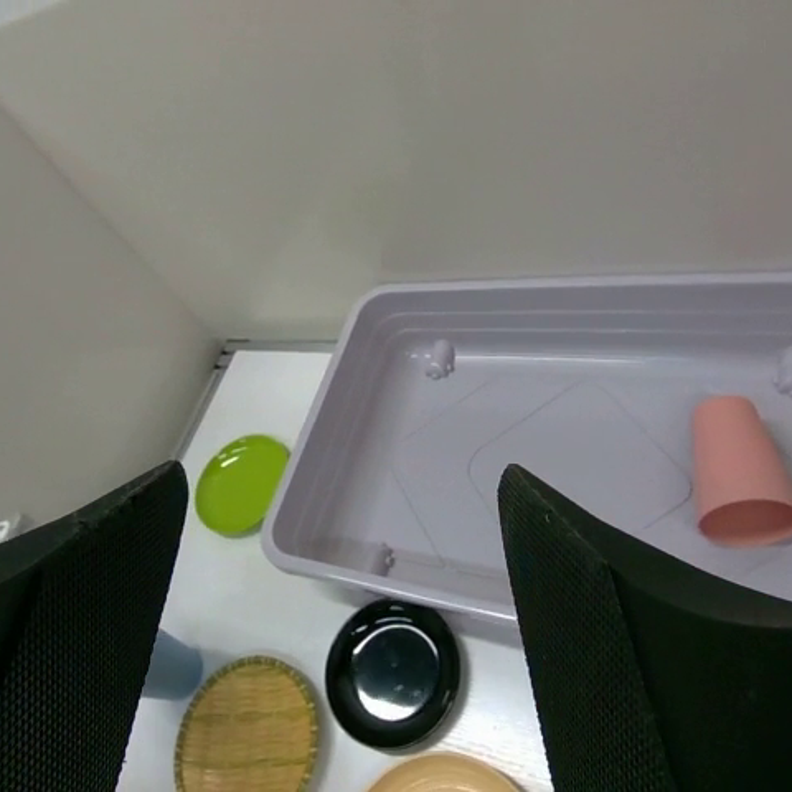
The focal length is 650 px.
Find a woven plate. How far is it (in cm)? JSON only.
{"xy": [249, 725], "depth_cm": 70.8}
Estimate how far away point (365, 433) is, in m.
0.851
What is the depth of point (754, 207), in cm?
59.1
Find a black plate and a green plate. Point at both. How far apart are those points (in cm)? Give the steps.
Black plate: pixel (393, 667), depth: about 67.9 cm
Green plate: pixel (240, 479), depth: about 91.9 cm
Gap in the image plane: about 26.6 cm
Depth gap = 91.9 - 67.9 = 24.0 cm
Straight-line distance = sqrt(gap in the image plane^2 + depth gap^2) = sqrt(26.6^2 + 24.0^2) = 35.8 cm
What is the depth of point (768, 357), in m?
0.699
